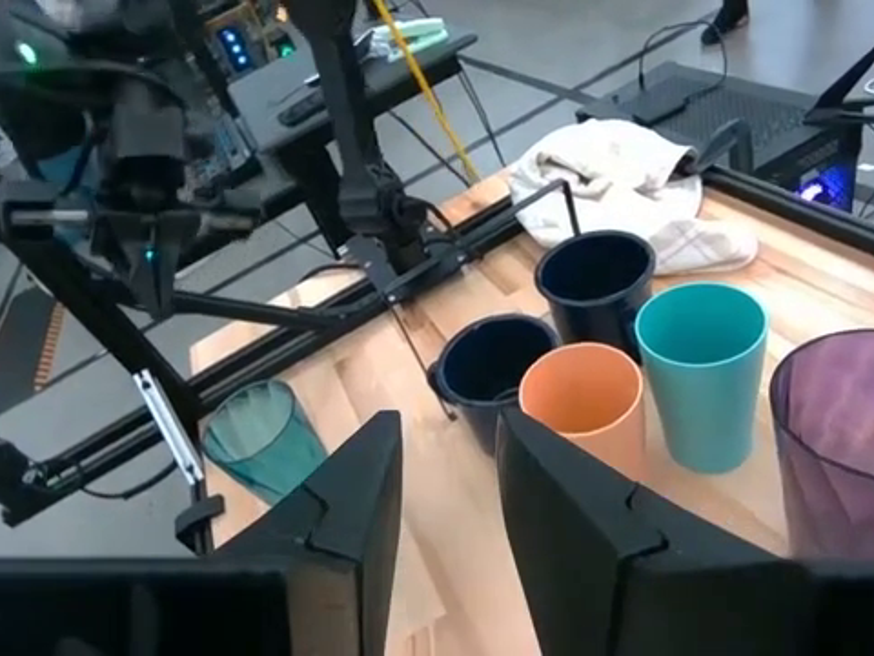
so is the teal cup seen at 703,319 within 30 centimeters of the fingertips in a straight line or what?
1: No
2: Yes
1
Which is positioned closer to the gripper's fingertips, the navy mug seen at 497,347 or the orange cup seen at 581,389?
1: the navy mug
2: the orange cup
2
